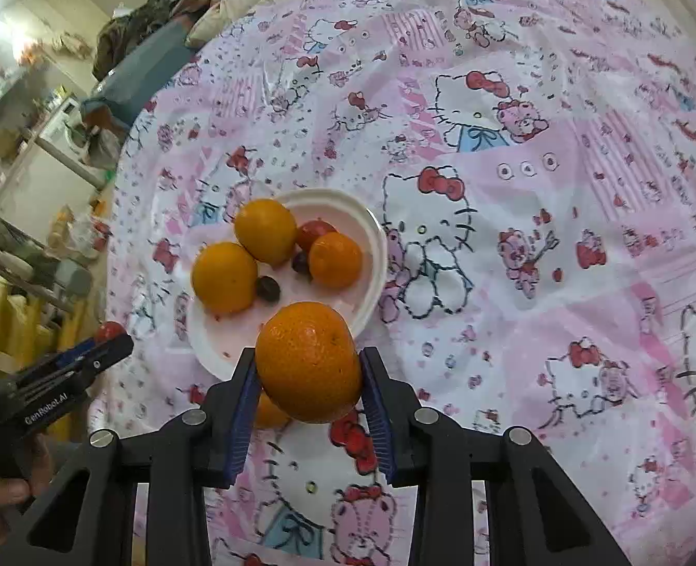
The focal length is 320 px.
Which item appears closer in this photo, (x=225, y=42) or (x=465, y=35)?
(x=465, y=35)

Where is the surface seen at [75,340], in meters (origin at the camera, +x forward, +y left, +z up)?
(1.039, 1.211, -0.271)

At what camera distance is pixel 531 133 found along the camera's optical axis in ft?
0.770

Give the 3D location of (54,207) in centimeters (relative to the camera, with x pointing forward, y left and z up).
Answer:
(158.8, 216.3, 56.7)

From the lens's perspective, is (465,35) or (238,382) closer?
(238,382)

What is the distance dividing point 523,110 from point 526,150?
5.6cm

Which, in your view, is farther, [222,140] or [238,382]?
[222,140]

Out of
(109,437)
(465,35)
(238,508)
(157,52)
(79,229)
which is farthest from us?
(79,229)

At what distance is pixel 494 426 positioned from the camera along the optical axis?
0.168 metres

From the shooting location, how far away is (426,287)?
9.09 inches

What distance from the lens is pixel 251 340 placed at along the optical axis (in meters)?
0.274

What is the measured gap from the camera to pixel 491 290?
0.216m

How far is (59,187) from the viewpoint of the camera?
5.365ft

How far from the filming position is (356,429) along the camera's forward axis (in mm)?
212

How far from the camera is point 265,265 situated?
1.015 ft

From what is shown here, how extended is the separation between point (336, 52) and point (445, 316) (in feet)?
1.390

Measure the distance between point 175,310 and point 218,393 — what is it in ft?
0.904

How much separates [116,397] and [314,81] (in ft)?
1.637

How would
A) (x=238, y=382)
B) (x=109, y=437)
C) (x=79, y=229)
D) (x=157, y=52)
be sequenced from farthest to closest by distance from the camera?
(x=79, y=229) > (x=157, y=52) > (x=238, y=382) > (x=109, y=437)

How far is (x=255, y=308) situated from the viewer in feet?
0.953

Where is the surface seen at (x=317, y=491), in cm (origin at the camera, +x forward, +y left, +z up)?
(19.4, 1.7, -15.0)

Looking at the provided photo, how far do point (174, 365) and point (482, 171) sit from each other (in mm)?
347
